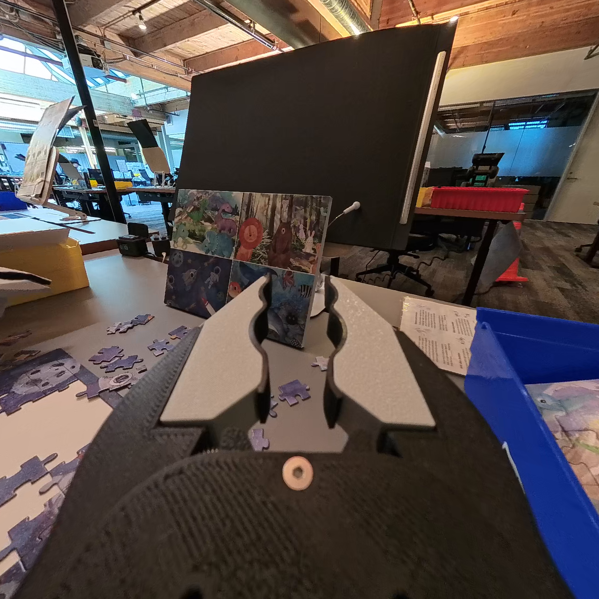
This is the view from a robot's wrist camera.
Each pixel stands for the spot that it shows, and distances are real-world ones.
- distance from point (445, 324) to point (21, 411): 58.5 cm
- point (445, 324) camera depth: 43.9 cm
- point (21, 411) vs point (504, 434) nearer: Point (504, 434)
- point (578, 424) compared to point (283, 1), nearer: Point (578, 424)
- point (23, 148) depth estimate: 457.0 cm
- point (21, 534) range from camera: 17.8 cm
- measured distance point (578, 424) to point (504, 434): 8.8 cm
